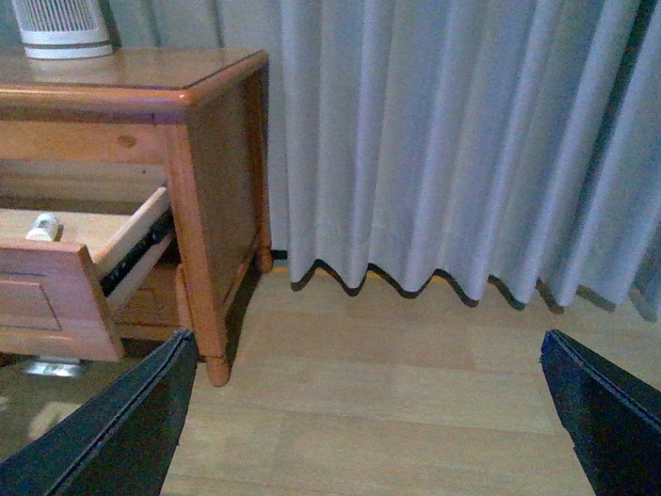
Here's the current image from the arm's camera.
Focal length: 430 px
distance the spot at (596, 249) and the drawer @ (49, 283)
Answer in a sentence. A straight line from the spot at (596, 249) to the drawer @ (49, 283) would be 96.1cm long.
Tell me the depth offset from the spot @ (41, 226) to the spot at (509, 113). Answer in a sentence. Behind the spot @ (41, 226), at a greater camera distance, sits the spot at (509, 113), by 18.0cm.
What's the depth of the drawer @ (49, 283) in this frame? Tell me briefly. The depth of the drawer @ (49, 283) is 38.8cm.
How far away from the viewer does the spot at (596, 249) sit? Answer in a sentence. Seen from the camera, the spot at (596, 249) lies at a depth of 88.8cm.
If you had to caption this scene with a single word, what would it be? Bedroom
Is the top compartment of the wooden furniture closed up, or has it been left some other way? pulled open
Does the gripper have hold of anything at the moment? No, its two dark jaws are apart with nothing between them.
